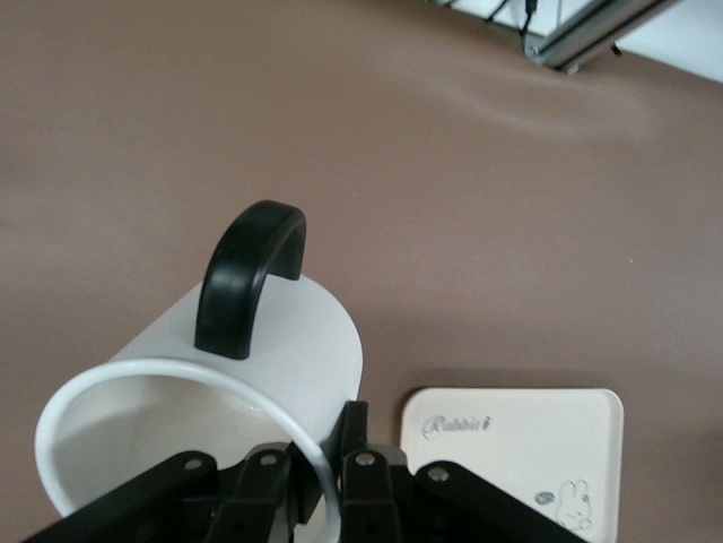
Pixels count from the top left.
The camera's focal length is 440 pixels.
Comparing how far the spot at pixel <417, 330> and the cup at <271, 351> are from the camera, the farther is the spot at pixel <417, 330>.
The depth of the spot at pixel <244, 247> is 11.4 centimeters.
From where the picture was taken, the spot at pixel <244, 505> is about 9.2 centimeters away.
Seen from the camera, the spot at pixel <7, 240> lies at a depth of 40.2 centimeters.
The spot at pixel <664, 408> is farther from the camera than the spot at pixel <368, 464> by 48.4 centimeters.
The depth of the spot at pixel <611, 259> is 58.0 centimeters.
